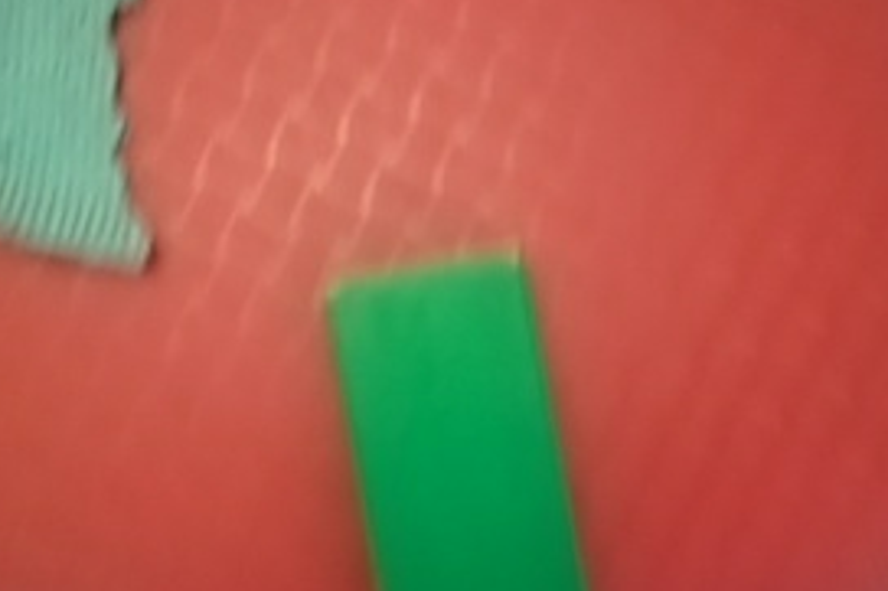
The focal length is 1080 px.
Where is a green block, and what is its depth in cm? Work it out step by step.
Position in the image: (468, 517)
Edge pixels: (365, 499), (564, 462)
Size in pixels = √((564 − 365)² + (499 − 462)²) = 202 px
Real size ≈ 3.0 cm
Depth = focal length × real size / size in pixels = 1080 × 3.0 / 202 = 16.0 cm
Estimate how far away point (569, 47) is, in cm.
17.4
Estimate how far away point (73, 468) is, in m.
0.164
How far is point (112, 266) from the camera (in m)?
0.166
